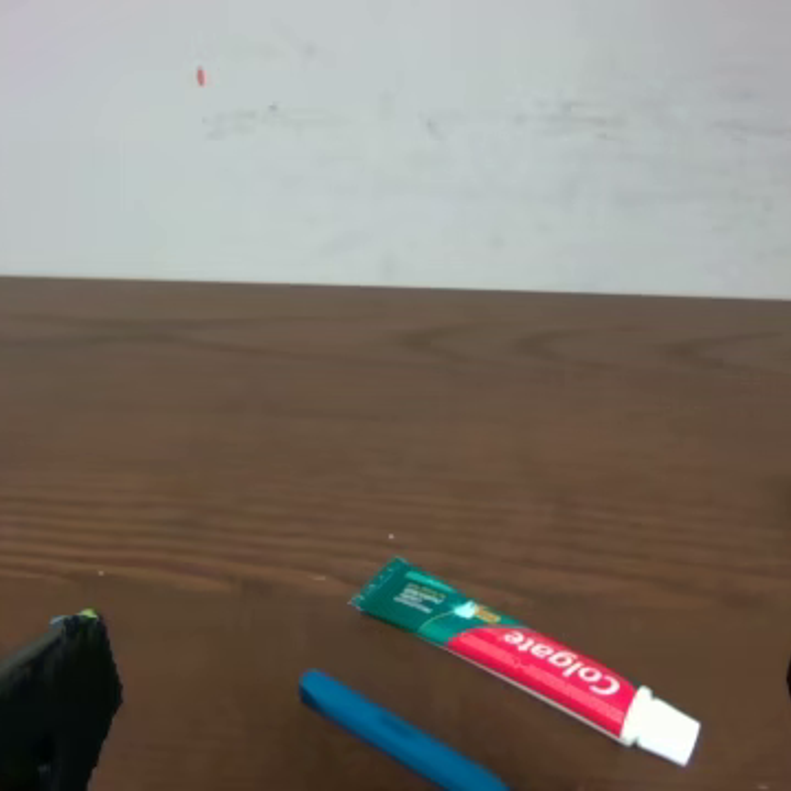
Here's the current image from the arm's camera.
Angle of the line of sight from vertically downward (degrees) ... 58
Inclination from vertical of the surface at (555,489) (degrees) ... 90
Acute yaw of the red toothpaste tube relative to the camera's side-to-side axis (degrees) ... 40
